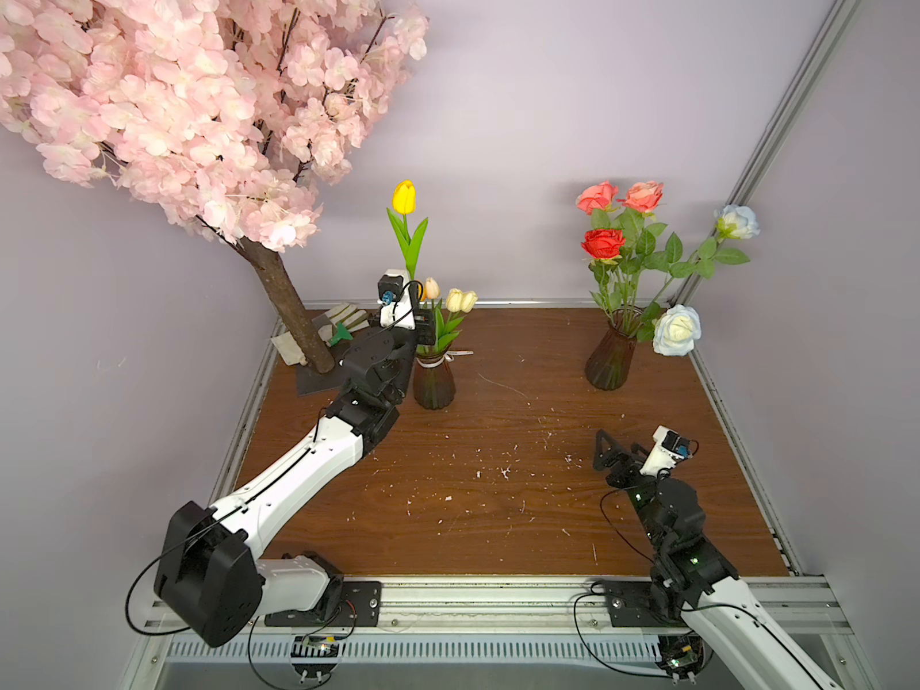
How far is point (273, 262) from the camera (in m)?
0.80
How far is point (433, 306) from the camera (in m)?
0.88
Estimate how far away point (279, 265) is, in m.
0.82
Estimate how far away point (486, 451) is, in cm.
94.0
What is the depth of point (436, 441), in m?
0.97
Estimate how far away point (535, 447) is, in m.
0.95
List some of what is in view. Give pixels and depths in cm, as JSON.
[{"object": "white rose large", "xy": [674, 334], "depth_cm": 70.6}, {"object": "red rose", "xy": [603, 246], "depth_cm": 79.2}, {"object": "right purple glass vase", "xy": [609, 362], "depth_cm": 97.5}]
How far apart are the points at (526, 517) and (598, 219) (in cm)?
61.6
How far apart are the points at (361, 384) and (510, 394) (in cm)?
56.0
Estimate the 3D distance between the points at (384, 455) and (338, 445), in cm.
43.2
